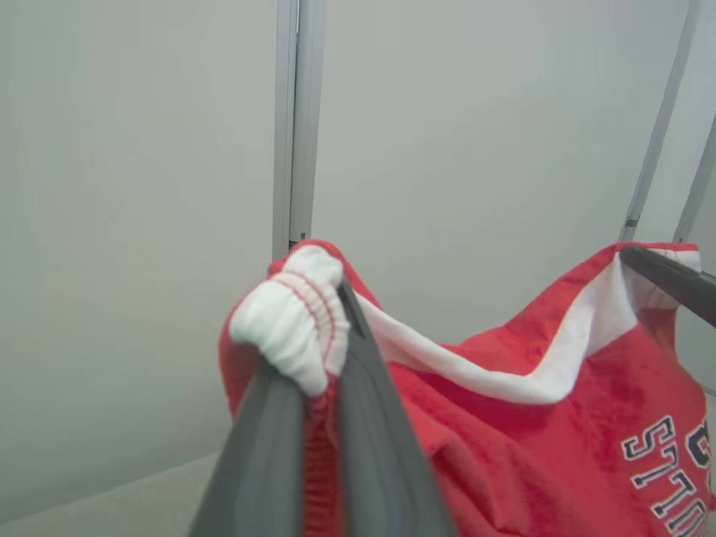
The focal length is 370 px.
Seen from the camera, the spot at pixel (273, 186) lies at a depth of 53.8 centimetres.
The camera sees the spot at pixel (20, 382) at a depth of 45.0 centimetres.
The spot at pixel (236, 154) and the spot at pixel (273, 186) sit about 7.1 centimetres from each other.
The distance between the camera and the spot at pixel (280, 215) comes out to 56.2 centimetres.
